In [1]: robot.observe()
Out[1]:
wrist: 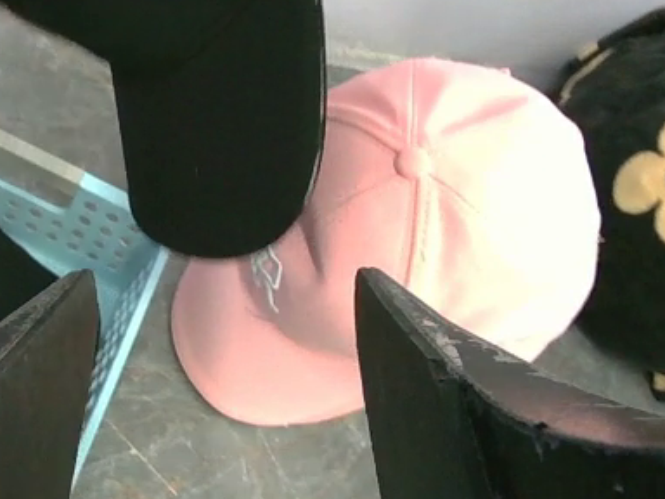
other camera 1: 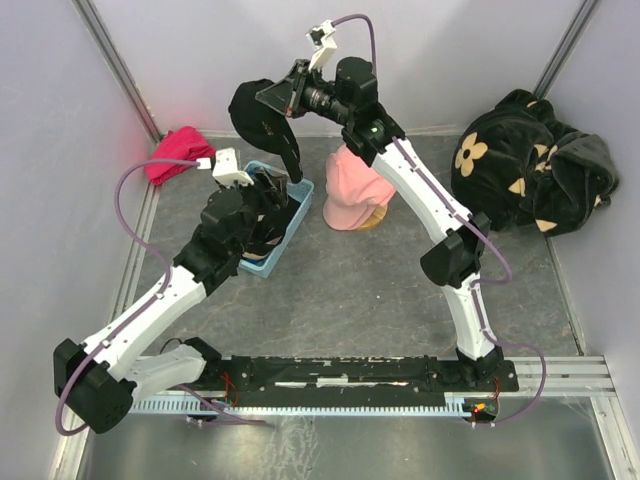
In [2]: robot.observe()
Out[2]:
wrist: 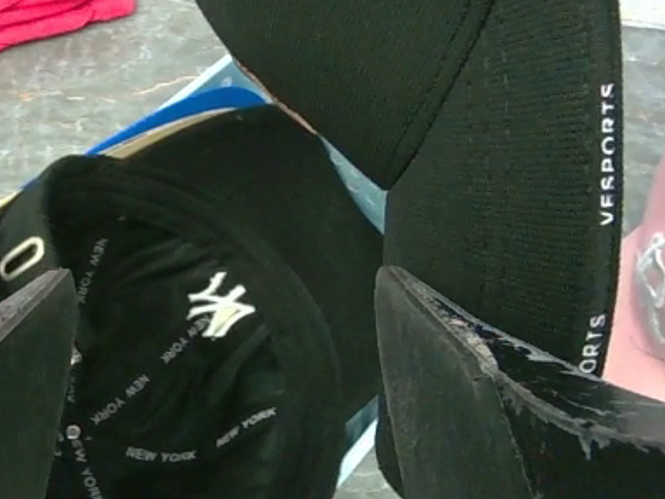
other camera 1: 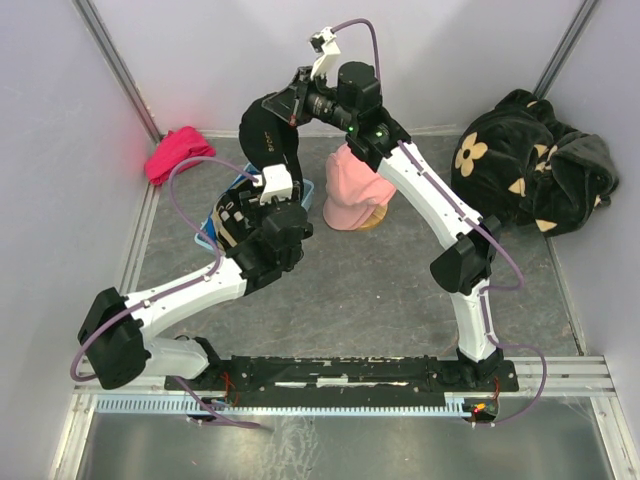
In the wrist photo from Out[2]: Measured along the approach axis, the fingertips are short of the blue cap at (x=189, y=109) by 7.9 inches.
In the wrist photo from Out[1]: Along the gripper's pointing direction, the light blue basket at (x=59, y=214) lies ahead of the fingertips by 7.1 inches.
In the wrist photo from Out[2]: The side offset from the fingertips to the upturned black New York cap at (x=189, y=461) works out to 0.8 inches left.
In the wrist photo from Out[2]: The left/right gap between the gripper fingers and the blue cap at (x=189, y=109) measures 0.8 inches left.
